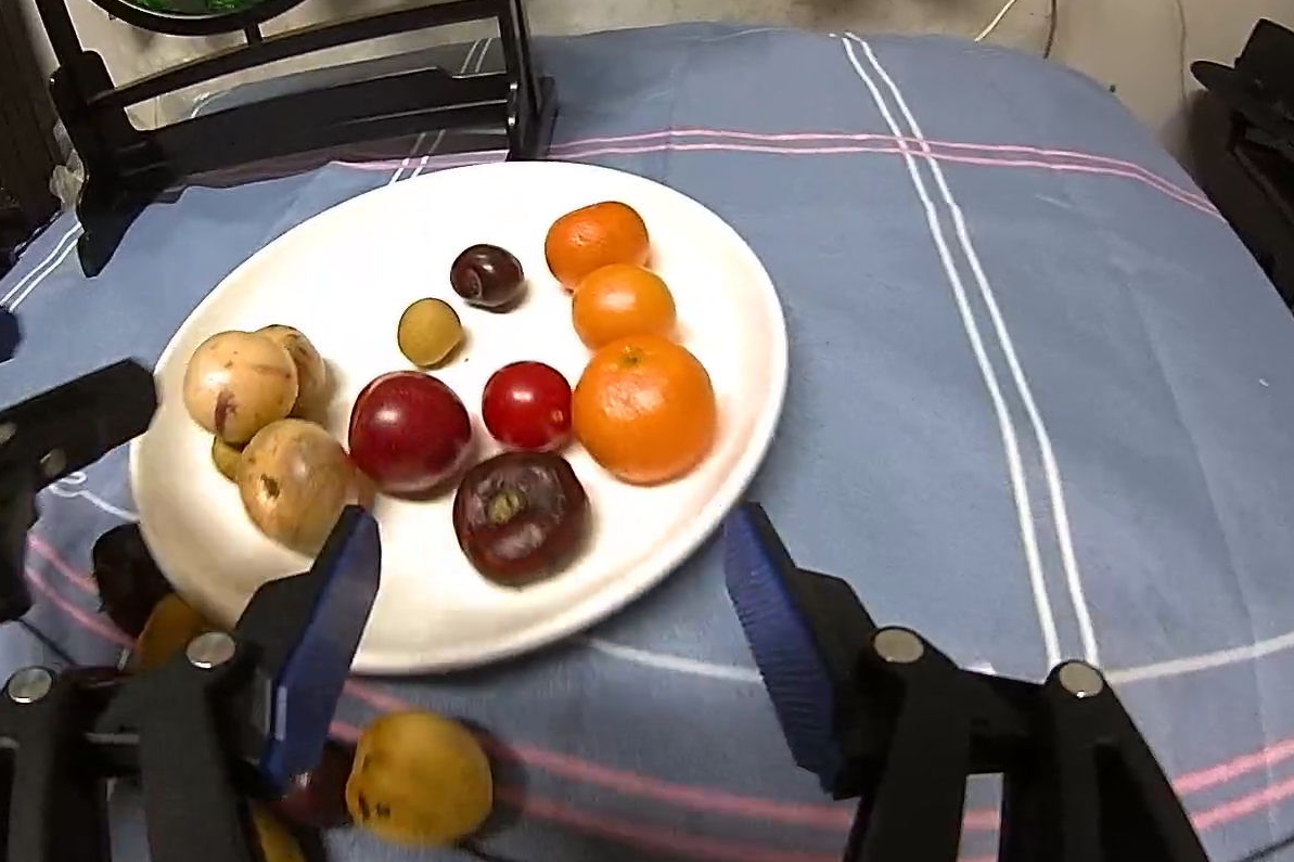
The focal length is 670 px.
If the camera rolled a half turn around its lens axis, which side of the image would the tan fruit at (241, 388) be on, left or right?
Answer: Right
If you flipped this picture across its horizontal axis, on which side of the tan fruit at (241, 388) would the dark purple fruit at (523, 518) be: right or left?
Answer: Right
